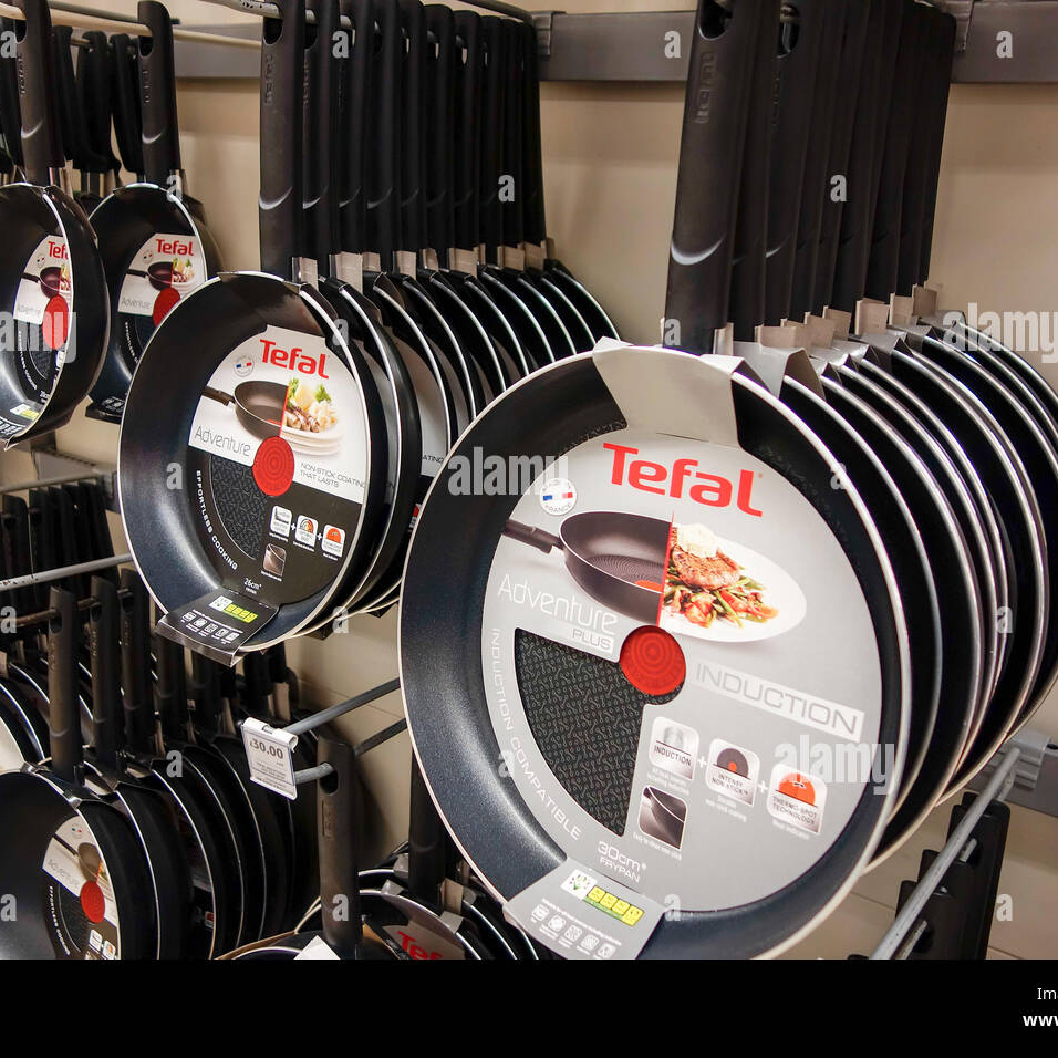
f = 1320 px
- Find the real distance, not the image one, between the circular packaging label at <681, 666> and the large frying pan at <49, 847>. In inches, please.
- 30.5 inches
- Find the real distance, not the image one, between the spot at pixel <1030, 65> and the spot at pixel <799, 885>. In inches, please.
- 18.9 inches
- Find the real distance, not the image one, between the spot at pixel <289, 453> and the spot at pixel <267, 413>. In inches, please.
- 1.4 inches
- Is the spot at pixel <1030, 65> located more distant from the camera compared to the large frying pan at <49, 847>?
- no
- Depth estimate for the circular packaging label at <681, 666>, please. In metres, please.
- 0.665 metres
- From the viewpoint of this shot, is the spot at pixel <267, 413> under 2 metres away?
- yes
